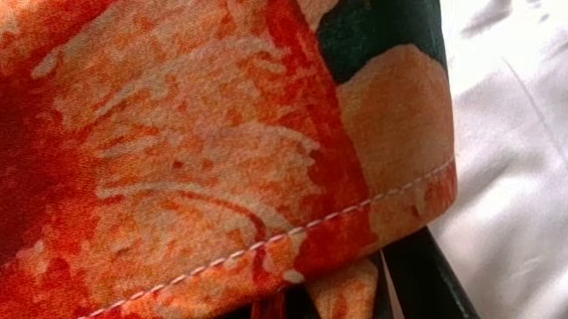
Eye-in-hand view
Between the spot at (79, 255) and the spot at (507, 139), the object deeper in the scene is the spot at (507, 139).
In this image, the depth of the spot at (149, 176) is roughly 9.2 cm.
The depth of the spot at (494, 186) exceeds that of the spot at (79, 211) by 19.8 cm.
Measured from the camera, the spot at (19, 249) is 9.2 cm away.
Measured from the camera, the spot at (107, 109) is 9.4 cm away.
